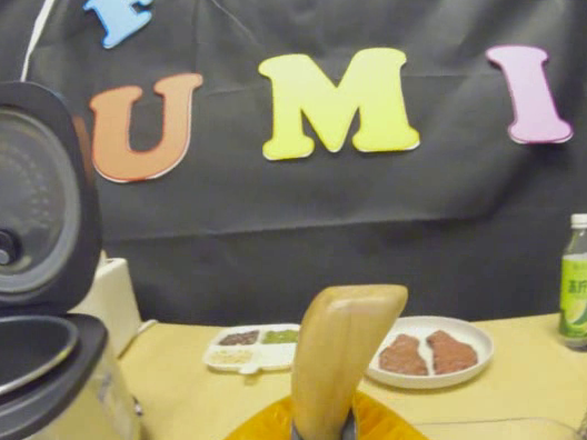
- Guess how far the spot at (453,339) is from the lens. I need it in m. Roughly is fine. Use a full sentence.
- Seen from the camera, the spot at (453,339) lies at a depth of 0.48 metres.
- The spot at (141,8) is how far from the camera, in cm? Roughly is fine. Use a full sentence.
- The spot at (141,8) is at a depth of 79 centimetres.
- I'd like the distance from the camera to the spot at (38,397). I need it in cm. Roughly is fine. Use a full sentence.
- From the viewpoint of this photo, the spot at (38,397) is 15 centimetres away.
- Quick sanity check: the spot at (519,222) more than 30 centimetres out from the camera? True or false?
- True
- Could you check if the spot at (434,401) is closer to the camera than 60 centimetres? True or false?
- True
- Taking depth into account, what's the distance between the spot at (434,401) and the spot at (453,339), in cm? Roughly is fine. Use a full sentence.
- The segment joining the spot at (434,401) and the spot at (453,339) has a length of 16 centimetres.
